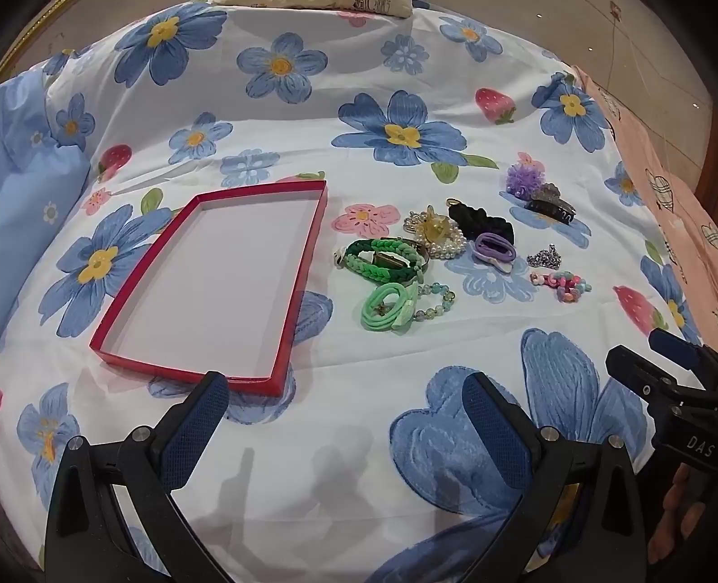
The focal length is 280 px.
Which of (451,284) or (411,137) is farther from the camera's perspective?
(411,137)

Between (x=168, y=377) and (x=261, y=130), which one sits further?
(x=261, y=130)

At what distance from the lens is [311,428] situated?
6.29 inches

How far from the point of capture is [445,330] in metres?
0.217

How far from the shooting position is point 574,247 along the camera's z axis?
310mm

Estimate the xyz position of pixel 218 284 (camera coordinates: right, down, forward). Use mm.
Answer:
(-146, -7, 265)

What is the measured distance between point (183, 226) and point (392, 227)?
0.964 feet

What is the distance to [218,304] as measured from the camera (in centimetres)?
24.7

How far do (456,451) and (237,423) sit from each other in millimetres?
142

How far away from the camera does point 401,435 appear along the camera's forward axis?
151 mm

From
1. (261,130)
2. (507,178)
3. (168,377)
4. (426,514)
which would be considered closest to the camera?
(426,514)

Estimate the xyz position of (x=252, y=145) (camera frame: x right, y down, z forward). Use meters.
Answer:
(-0.202, -0.282, 0.455)

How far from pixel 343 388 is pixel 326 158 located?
1.296 feet

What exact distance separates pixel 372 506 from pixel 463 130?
68.4 centimetres

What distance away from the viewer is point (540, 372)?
179 mm

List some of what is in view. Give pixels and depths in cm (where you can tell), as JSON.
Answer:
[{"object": "light blue pillow", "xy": [30, 188]}, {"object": "pearl bracelet", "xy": [444, 244]}, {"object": "black scrunchie", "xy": [483, 221], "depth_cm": 30.8}, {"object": "shallow red tray", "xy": [297, 287], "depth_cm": 22.9}, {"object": "colourful bead bracelet", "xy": [561, 280]}, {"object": "silver chain", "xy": [544, 258]}]

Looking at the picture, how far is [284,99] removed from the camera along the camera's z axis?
0.454m

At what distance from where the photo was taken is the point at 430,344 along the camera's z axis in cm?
20.5
